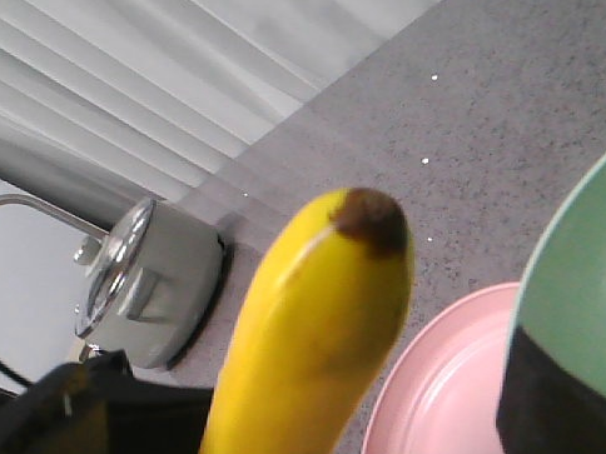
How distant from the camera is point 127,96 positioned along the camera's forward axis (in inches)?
44.41

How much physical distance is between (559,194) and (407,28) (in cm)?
43.4

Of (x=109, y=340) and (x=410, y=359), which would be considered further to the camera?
(x=109, y=340)

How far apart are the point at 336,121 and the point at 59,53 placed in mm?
552

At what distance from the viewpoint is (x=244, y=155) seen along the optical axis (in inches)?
45.29

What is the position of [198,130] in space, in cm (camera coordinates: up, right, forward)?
(17.9, -19.5, 114.5)

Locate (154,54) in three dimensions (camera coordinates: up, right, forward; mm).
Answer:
(277, -238, 989)

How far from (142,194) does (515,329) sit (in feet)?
4.435

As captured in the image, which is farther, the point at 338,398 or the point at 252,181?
the point at 252,181

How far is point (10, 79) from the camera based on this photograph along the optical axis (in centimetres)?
120.7

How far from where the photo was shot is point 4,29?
1.067 meters

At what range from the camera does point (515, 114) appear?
0.503 m

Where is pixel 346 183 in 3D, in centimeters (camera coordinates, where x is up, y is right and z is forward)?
(5.1, 5.0, 71.2)

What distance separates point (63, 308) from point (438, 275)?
1513 mm

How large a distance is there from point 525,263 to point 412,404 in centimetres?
11.9

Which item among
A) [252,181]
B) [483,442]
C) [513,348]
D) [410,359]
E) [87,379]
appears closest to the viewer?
[87,379]

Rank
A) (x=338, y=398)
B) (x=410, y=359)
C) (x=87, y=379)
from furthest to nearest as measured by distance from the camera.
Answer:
(x=410, y=359)
(x=338, y=398)
(x=87, y=379)

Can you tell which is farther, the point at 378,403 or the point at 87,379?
the point at 378,403

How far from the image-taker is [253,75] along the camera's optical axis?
95.6 cm

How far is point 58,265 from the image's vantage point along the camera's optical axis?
176.5 centimetres

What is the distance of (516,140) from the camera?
48.4cm

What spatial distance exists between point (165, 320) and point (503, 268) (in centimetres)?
55.6

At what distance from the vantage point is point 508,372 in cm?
11.3
